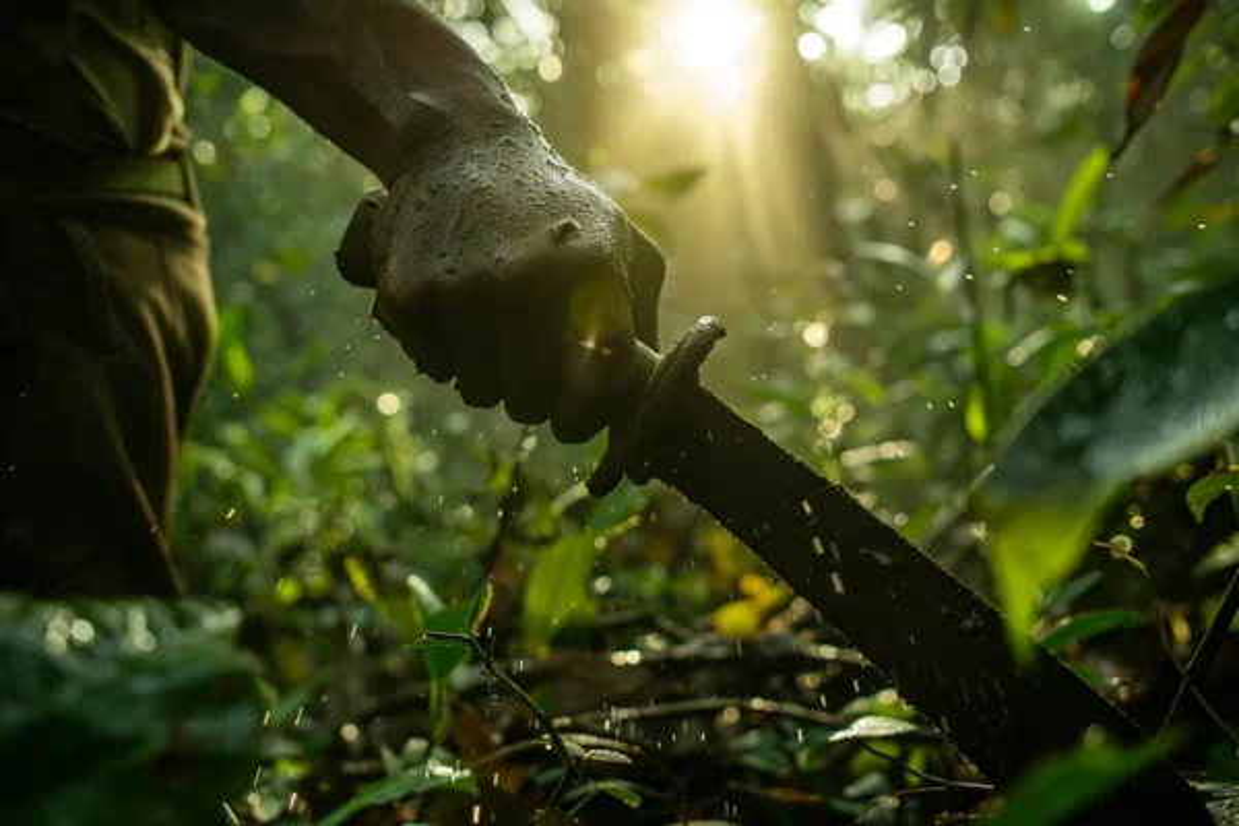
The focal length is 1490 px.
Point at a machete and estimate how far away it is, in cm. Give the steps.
Location: (868, 585)
Edge pixels: (632, 387), (1209, 820)
Apparent size = √((1209 − 632)² + (820 − 387)²) = 721 px
Real size ≈ 25.0 cm
Depth = focal length × real size / apparent size = 1490 × 25.0 / 721 = 51.7 cm
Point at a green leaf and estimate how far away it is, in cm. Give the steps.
Location: (558, 589)
Edge pixels: (531, 649), (585, 533)
Apparent size = √((585 − 531)² + (649 − 533)²) = 128 px
Real size ≈ 6.4 cm
Depth = focal length × real size / apparent size = 1490 × 6.4 / 128 = 74.5 cm
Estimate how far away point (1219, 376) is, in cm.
34.0
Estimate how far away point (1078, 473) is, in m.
0.333
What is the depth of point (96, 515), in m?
0.657
